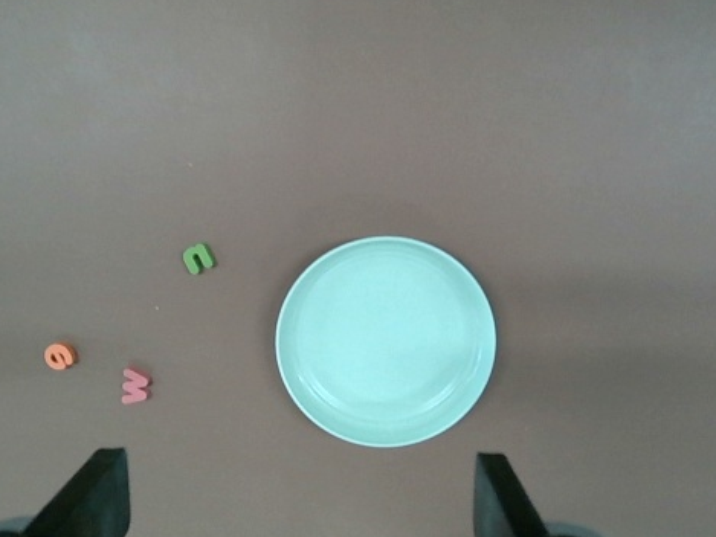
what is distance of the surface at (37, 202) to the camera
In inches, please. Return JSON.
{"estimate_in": 21.2}

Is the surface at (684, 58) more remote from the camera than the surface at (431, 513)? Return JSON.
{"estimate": false}

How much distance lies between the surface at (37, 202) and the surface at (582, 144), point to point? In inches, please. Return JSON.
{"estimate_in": 19.7}

